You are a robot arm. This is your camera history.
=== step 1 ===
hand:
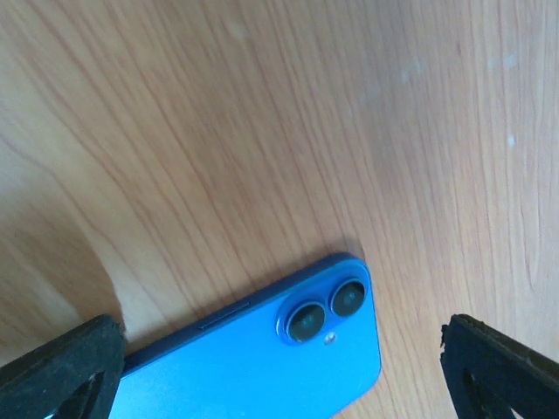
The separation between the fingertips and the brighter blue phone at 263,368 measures 1.1in.
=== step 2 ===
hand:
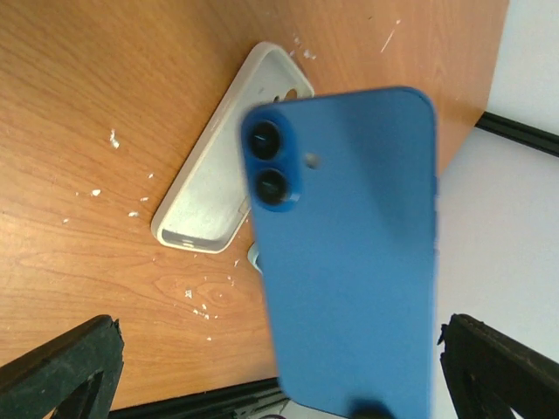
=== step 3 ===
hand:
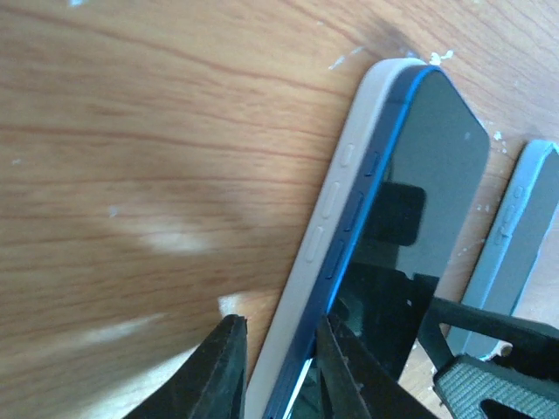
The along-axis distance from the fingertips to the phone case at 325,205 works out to 0.9in.
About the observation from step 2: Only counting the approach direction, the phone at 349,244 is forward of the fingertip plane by 1.5in.
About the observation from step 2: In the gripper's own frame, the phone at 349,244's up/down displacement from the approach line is 0.3in up.
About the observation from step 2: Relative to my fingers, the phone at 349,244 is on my right.
